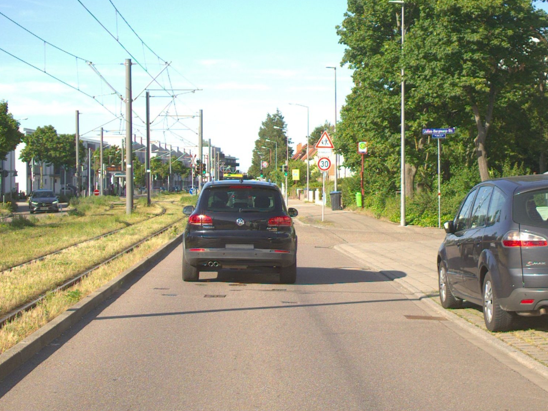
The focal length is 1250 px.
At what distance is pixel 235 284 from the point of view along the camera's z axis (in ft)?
65.1

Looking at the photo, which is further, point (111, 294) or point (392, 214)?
point (392, 214)

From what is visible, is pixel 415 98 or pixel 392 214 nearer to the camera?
pixel 415 98

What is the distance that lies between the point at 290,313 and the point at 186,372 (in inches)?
198

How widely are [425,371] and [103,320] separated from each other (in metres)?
4.96

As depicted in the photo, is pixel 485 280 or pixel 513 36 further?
pixel 513 36

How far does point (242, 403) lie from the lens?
9001mm

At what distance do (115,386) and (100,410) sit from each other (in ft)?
3.26

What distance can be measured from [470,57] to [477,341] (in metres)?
34.7

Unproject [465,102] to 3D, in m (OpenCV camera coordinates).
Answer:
(8.19, -4.37, 53.66)

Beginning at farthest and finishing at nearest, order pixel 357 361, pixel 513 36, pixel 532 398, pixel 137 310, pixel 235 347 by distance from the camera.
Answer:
pixel 513 36, pixel 137 310, pixel 235 347, pixel 357 361, pixel 532 398

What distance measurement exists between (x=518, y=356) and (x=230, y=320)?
395 centimetres

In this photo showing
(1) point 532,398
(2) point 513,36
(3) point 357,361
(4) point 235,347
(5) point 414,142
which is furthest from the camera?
(5) point 414,142

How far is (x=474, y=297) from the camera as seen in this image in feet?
53.2

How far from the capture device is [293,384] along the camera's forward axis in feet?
32.3

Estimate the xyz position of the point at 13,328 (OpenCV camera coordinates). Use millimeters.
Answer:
(-2880, 1351, 13822)

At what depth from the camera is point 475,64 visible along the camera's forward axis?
45.2 m

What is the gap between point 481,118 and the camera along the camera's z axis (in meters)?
51.9

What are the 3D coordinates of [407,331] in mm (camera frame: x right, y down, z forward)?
(1452, 1357, 13692)

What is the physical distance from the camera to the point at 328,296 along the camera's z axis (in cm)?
1795

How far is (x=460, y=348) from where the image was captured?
40.0ft

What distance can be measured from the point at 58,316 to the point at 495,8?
32773mm

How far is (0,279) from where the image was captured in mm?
19456
